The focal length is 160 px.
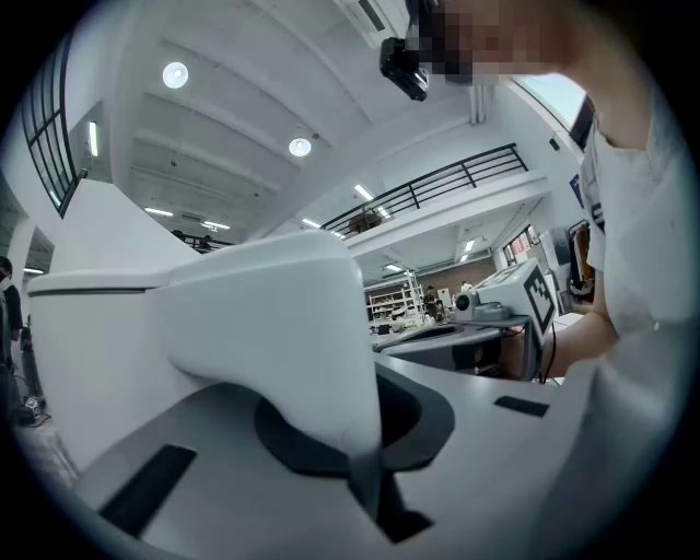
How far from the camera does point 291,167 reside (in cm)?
410.8

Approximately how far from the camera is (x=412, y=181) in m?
3.050

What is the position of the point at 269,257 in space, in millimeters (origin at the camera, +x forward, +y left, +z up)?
(62, 32, 8)

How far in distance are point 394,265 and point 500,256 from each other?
158.86 inches

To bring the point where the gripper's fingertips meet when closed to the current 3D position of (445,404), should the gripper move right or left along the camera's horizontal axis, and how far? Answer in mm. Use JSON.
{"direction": "right", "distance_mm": 30}

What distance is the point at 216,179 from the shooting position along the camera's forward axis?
3.319 m

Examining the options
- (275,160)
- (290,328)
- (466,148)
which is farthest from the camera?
(275,160)

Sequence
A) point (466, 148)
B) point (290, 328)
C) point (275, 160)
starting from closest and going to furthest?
point (290, 328) < point (466, 148) < point (275, 160)

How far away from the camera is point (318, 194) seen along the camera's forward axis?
426.2 centimetres

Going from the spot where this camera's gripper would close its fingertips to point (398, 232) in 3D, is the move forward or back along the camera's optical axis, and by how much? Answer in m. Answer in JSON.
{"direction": "forward", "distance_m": 3.011}

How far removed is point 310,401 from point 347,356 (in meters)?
0.027

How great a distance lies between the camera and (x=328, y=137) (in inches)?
134.70

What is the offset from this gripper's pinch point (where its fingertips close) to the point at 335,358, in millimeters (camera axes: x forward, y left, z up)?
(-52, 13, 23)

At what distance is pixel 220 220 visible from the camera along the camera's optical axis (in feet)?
15.092

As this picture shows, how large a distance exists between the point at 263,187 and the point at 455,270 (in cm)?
719.0

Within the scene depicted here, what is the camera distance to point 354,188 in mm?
4212

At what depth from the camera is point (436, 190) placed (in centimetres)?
285.9

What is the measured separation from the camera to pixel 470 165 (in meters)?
2.445

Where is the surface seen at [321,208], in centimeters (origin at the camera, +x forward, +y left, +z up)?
(489.1, 88.6, 217.8)

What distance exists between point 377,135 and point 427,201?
2.184 m

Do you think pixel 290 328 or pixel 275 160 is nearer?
pixel 290 328

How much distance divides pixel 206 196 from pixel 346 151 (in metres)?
4.146

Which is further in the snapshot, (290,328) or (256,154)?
(256,154)

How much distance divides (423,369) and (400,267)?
5.499 metres

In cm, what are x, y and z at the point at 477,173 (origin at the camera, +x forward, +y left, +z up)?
(240.6, -248.5, 203.6)

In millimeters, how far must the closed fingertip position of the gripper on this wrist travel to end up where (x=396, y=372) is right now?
39

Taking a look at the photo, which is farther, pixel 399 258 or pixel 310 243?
pixel 399 258
